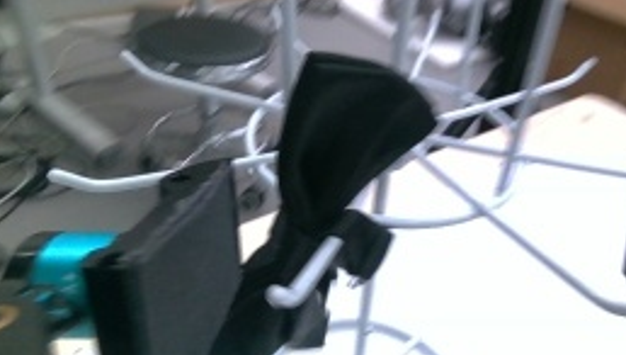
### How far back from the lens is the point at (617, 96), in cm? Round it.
194 centimeters

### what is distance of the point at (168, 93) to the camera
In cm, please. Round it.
195 centimeters

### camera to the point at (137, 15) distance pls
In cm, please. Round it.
240 centimeters

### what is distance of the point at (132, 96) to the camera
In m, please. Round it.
1.92 meters

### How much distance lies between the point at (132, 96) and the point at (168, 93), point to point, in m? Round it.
0.12 meters

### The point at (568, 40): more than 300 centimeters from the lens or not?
no

